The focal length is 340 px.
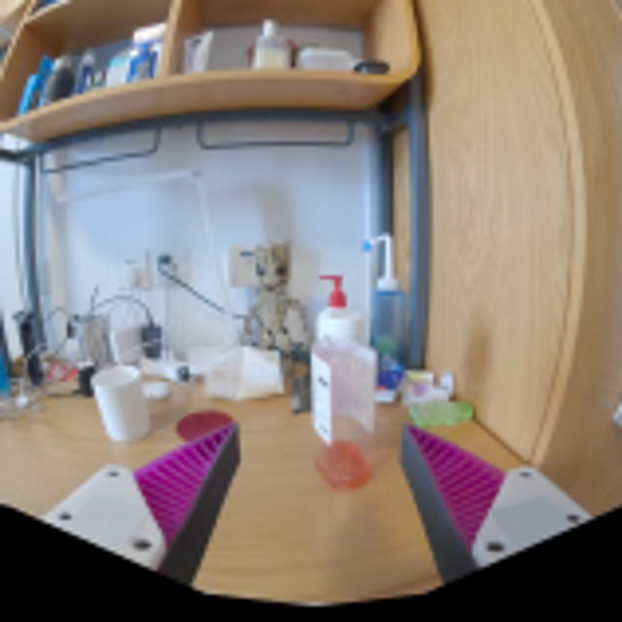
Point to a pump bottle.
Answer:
(383, 297)

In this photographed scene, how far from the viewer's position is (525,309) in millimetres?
344

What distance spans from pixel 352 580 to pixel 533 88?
0.51m

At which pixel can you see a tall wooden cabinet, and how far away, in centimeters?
(525, 151), 30.1 centimeters

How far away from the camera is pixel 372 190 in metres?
0.73

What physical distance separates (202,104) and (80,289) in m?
0.50

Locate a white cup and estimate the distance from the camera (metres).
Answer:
(124,403), 0.397 metres

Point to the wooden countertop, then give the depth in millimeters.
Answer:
[301, 525], 287 millimeters

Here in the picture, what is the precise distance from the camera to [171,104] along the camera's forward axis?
0.48 metres

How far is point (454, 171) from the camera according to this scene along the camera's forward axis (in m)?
0.46

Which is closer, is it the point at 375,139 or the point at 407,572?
the point at 407,572

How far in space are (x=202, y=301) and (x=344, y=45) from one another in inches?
27.01

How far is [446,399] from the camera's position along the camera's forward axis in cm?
49.8

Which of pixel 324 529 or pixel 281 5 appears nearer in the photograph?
pixel 324 529

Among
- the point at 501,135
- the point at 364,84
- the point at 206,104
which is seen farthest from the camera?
the point at 206,104

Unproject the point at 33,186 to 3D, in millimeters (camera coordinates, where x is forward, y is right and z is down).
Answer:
(569, -663, -282)

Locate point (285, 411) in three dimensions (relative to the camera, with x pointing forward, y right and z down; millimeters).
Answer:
(520, -40, 156)

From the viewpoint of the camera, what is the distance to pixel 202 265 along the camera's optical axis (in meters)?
0.71

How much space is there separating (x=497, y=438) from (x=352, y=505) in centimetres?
22.7

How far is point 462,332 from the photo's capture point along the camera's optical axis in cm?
48.9

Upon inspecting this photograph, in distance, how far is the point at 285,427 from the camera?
1.564 ft
